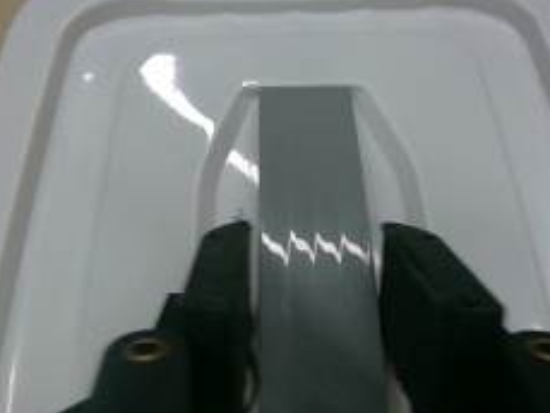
1. How far into the scene is pixel (447, 176), counting from the camera? [cm] Digits only.
12.3
2. I'd like the distance from the camera to pixel (294, 351). [cm] Digits only.
8.9
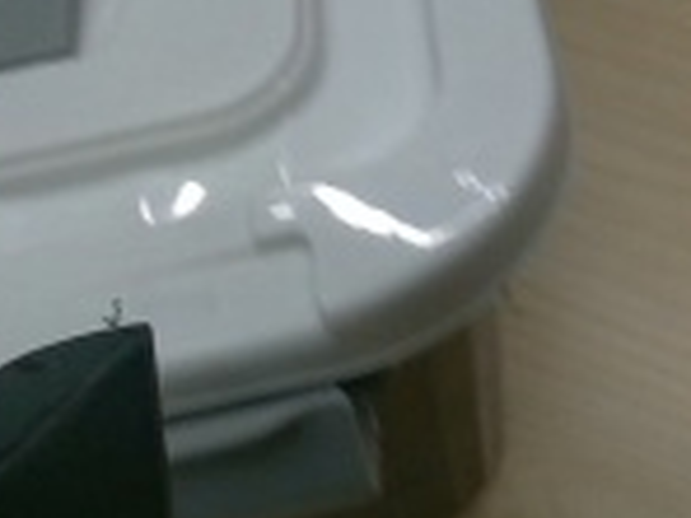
3. How far into the scene is pixel (557, 399), counting from the camera? [cm] Digits only.
26.1
4. I'd like the distance from the camera to pixel (469, 109). [cm] Digits only.
15.4
